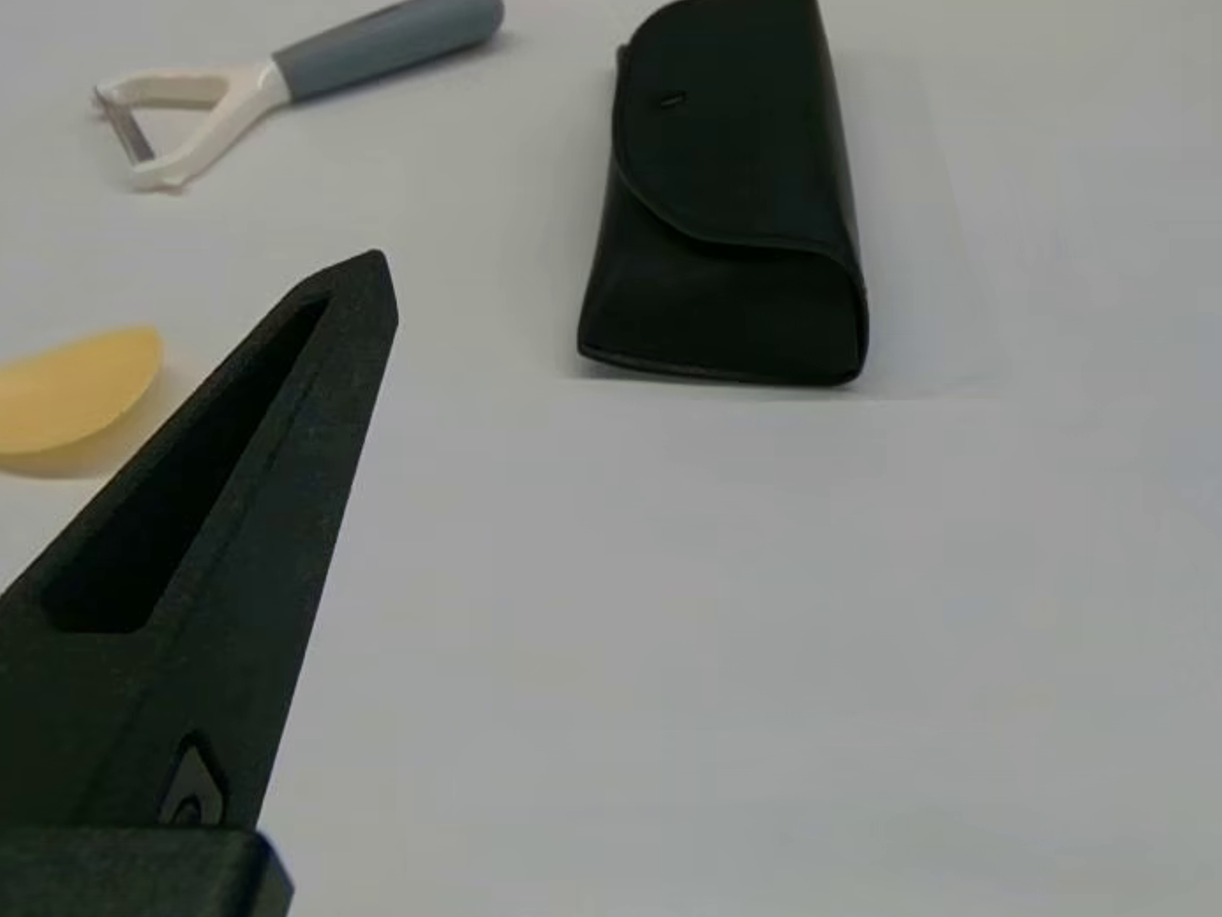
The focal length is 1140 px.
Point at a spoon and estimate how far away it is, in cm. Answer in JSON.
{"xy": [7, 411], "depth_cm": 26.1}
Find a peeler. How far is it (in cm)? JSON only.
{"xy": [447, 18], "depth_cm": 40.8}
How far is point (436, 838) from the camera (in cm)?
18.7
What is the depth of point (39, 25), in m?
0.449
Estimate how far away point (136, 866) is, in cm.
6.2
